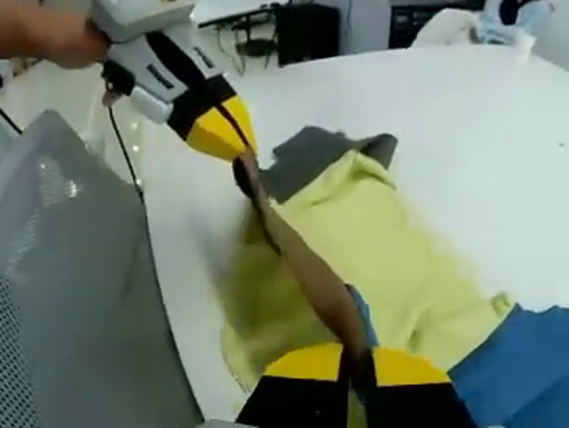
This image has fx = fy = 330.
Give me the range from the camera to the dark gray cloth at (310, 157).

39.0 centimetres

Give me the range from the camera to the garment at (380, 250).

28.1 centimetres

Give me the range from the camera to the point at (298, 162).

38.7 centimetres

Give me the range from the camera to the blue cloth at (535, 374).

17.1 centimetres

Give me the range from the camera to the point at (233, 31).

369.5 centimetres

